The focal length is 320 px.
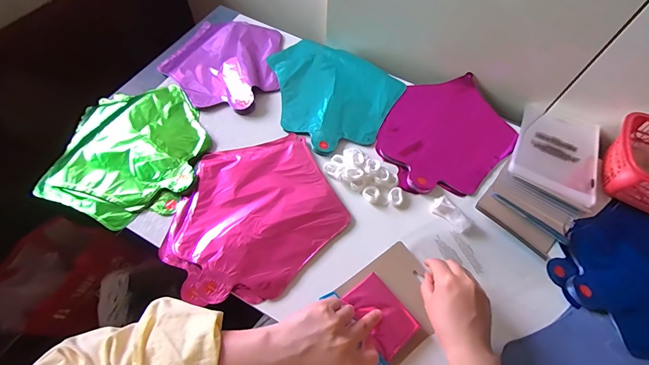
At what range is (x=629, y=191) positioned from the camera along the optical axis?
48.4cm

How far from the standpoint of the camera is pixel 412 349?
1.319ft

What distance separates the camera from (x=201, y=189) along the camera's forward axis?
49.6cm

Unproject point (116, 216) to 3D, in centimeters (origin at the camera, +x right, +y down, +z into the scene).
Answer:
(-31.1, 5.0, 48.2)

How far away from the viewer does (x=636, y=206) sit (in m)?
0.495

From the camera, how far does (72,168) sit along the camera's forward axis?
20.36 inches

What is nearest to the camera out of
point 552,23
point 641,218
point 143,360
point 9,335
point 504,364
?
point 143,360

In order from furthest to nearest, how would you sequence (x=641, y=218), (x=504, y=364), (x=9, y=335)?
(x=9, y=335) → (x=641, y=218) → (x=504, y=364)

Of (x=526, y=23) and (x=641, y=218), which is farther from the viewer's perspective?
(x=526, y=23)

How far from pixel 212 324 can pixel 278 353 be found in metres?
0.077

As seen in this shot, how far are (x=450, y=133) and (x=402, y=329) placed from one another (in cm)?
32.7

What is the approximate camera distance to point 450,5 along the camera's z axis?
0.592 metres

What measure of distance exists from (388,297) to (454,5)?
1.731 ft

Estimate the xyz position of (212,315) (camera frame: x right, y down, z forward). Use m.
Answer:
(-0.122, 0.145, 0.353)

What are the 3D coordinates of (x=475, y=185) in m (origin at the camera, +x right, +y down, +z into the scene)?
(0.243, 0.005, 0.518)

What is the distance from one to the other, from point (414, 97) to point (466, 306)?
382 millimetres

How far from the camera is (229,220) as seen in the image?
470 mm

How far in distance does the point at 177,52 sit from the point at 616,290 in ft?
2.828

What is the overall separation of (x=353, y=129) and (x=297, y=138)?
0.096 meters

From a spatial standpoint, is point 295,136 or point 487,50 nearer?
point 295,136

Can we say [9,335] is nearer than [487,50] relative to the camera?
No

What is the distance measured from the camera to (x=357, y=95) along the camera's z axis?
60.0cm

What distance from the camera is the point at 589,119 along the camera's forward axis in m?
0.596
